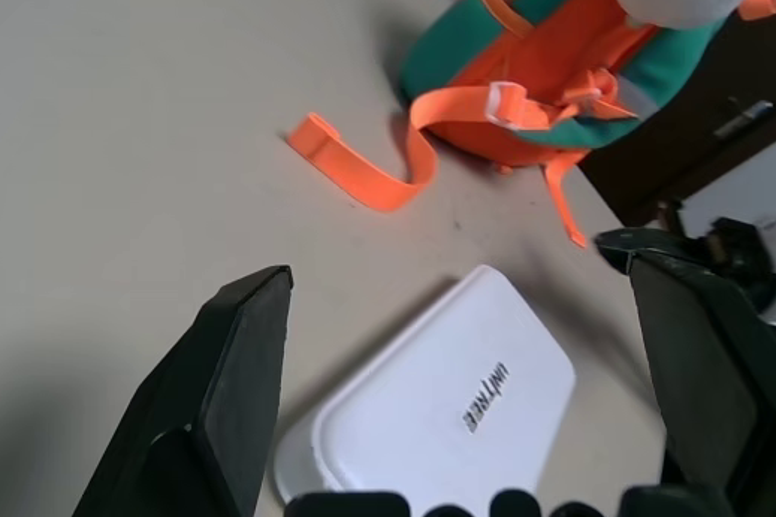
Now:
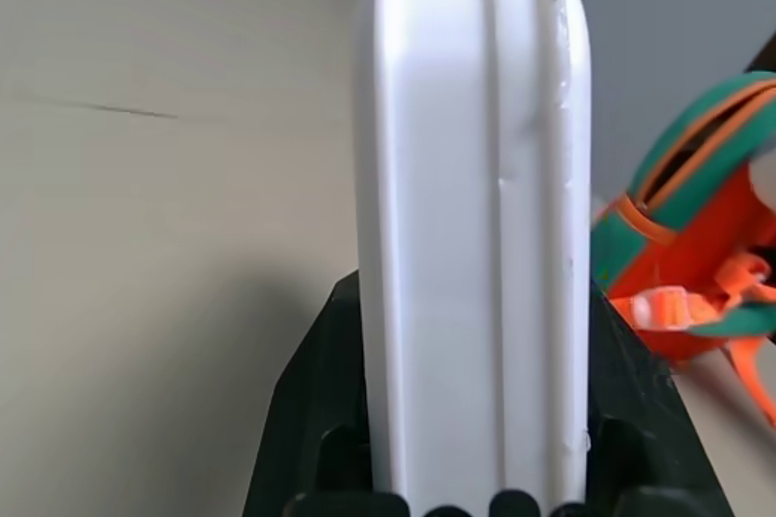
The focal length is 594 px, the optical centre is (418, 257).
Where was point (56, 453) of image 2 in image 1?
out of view
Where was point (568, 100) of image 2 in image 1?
moved
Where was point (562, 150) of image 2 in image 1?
moved
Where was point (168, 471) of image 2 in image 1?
out of view
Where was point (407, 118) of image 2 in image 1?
out of view
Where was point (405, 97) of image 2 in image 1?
out of view
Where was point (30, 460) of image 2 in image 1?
out of view
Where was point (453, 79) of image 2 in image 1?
out of view
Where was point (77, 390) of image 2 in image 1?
out of view
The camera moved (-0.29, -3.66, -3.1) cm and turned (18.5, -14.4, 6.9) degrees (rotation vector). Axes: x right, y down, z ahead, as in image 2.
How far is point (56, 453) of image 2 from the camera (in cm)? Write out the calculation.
Match in image 1: out of view, so can't triangulate
Depth by eye ≈ 20.6 cm
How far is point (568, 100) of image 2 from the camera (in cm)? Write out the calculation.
Match in image 1: it moved, so can't triangulate
Depth by eye ≈ 7.7 cm
